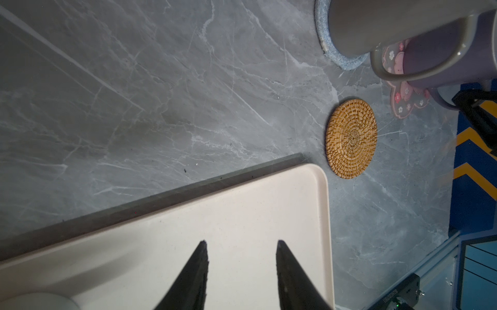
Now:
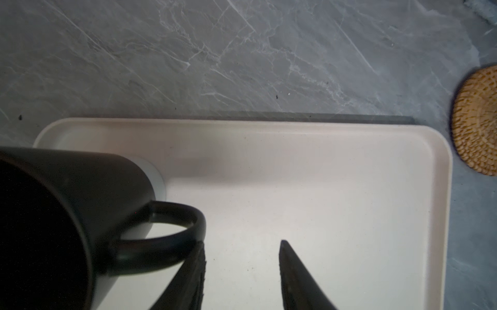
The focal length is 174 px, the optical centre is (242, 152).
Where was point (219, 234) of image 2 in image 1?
out of view
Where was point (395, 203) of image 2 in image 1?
[298, 220]
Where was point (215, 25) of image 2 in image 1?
[89, 112]
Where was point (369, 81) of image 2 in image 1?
[266, 133]
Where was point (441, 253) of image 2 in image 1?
[328, 242]
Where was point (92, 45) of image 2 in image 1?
out of view
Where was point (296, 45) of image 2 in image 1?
[194, 115]
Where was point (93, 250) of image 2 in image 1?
moved
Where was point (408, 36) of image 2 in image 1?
[289, 88]
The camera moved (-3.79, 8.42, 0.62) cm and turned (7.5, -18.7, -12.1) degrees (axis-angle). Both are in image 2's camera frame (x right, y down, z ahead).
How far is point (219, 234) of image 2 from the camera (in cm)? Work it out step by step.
Match in image 1: out of view, so can't triangulate
Depth ≈ 16.9 cm
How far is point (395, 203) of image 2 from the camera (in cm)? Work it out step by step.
Match in image 1: (298, 220)
Lens distortion: small
With the camera's turn undone = (298, 220) rotated by (-7.5, 18.7, 12.1) degrees = (354, 283)
Shift in y = 283 - 203 = 80 px
Pixels from centre = 283 - 152 = 131 px
Depth = (focal length × move down - pixels from centre × move ahead) / shift = (174 × 8.42 - 131 × 0.62) / 80 = (1465.08 - 81.22) / 80 = 1383.86 / 80 = 17.3 cm
